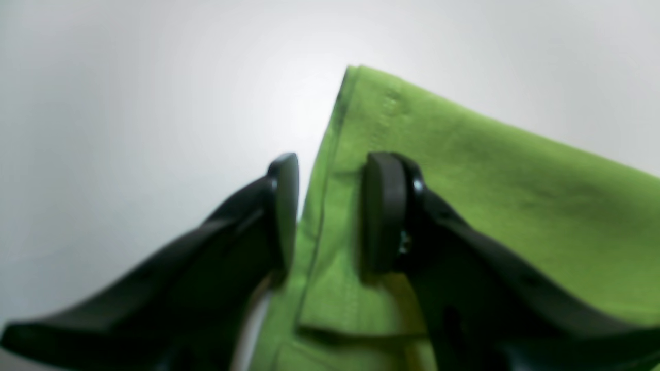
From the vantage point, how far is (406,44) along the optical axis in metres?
0.141

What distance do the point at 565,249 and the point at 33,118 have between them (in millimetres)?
242

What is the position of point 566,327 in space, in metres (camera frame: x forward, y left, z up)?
(0.045, -0.037, -0.023)

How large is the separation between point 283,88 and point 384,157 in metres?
0.063

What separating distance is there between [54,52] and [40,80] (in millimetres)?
15

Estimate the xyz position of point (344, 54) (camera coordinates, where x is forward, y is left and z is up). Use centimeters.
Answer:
(13.7, -0.4, 6.6)

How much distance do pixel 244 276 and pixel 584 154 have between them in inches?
6.20

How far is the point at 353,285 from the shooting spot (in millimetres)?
107

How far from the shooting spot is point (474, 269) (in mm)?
65

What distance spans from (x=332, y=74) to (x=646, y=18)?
19.1 centimetres

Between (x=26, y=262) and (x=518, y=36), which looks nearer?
(x=26, y=262)

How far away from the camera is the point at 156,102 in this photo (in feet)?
0.408

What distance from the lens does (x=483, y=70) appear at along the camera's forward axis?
0.463 feet

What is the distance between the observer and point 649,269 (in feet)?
0.411

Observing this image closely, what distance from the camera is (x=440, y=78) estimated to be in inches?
5.44

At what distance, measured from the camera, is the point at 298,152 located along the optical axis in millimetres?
124

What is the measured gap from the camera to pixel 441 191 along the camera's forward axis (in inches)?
4.96

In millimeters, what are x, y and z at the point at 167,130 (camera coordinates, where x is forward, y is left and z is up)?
(122, 73, 25)

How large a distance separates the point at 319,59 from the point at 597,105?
5.67 inches
